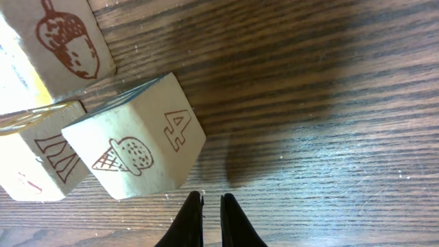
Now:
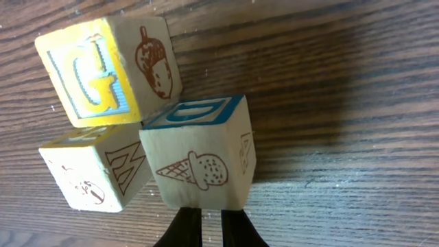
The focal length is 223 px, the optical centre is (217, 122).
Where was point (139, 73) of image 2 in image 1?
[45, 50]
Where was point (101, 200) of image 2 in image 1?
[40, 190]
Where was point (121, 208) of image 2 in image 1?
[63, 196]
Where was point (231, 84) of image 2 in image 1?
[163, 60]
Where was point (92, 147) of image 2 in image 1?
[19, 135]
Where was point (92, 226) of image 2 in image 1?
[60, 217]
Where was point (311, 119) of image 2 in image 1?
[246, 91]
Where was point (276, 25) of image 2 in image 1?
out of view
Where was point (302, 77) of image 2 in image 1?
[231, 47]
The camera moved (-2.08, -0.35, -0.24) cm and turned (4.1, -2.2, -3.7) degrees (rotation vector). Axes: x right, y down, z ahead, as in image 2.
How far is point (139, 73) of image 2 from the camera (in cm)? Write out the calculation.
Same point in image 1: (45, 50)
Lens distortion: small
Without the rotation = (45, 50) rotated by (-4.1, 2.2, 3.7) degrees = (66, 59)
Disparity in x = 66 − 139 = -73 px
Pixels from centre = 66 − 217 = -151 px
Depth = (focal length × move right − pixels from centre × move ahead) / disparity = (223 × (-2.08) − (-151) × (-0.24)) / (-73) = (-463.84 − 36.24) / (-73) = -500.08 / (-73) = 6.9 cm
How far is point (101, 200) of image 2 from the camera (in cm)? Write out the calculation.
Same point in image 1: (40, 190)
Lens distortion: small
Without the rotation = (40, 190) rotated by (-4.1, 2.2, 3.7) degrees = (45, 194)
Disparity in x = 45 − 101 = -56 px
Pixels from centre = 45 − 217 = -172 px
Depth = (focal length × move right − pixels from centre × move ahead) / disparity = (223 × (-2.08) − (-172) × (-0.24)) / (-56) = (-463.84 − 41.28) / (-56) = -505.12 / (-56) = 9.0 cm
